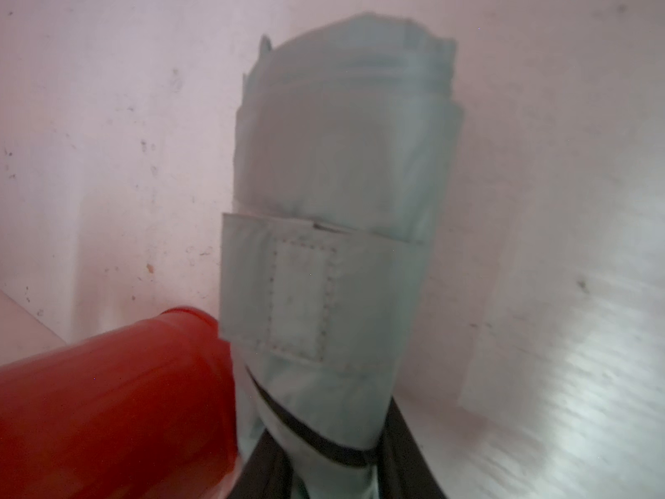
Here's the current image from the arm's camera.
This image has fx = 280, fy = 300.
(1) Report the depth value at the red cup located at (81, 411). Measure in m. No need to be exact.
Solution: 0.08
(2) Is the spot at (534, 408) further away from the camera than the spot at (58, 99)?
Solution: no
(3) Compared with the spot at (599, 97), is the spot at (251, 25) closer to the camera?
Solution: no
